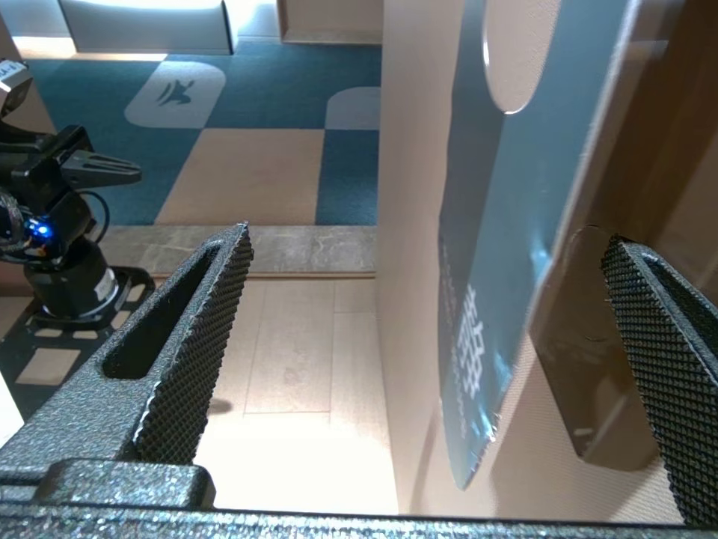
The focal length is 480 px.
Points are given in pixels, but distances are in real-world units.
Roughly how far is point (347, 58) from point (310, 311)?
6.050 ft

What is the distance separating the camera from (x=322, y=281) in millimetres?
1427

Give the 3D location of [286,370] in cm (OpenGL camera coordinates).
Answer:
(-18.0, -25.1, -121.3)

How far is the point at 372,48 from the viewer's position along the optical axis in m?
2.789

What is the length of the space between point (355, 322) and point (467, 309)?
1.200 meters

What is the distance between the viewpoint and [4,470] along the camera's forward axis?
6.4 centimetres

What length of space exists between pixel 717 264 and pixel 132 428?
11.1 centimetres

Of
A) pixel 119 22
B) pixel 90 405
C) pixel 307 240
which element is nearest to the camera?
pixel 90 405

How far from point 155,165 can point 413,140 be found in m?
1.563

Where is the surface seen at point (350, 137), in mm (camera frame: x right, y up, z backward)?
(-34, 557, -2038)

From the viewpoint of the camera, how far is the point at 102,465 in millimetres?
63

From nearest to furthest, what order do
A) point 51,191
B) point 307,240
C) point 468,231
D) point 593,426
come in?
1. point 468,231
2. point 593,426
3. point 51,191
4. point 307,240

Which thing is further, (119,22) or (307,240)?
(119,22)

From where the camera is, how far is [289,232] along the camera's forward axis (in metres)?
1.574

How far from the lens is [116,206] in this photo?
5.565ft

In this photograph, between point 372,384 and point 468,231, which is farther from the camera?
point 372,384

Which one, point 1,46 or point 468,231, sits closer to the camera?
point 468,231

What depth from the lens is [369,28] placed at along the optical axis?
2.898 metres

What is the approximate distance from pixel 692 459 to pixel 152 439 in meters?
0.089

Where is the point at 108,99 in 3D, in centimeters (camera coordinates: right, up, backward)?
(-117.7, 79.8, -232.6)

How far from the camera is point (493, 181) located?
103 mm

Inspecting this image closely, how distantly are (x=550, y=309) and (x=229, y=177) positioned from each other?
5.827 feet

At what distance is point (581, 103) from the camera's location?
2.50 inches
